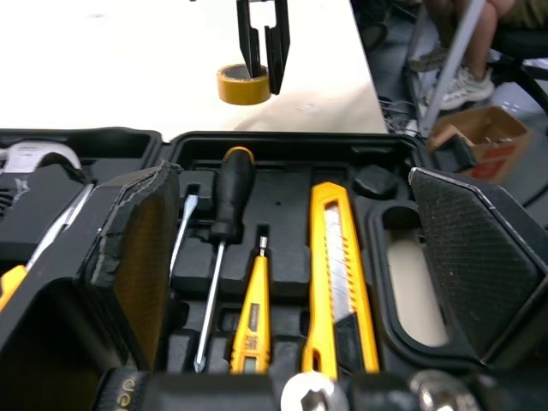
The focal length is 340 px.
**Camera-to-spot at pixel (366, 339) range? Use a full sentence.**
Seen from the camera, the spot at pixel (366, 339) lies at a depth of 15.9 cm.

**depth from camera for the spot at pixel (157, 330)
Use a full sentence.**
The camera is separated from the spot at pixel (157, 330) by 7.6 cm.

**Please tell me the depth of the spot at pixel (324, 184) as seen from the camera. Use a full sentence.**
In camera coordinates, the spot at pixel (324, 184) has a depth of 23.1 cm.

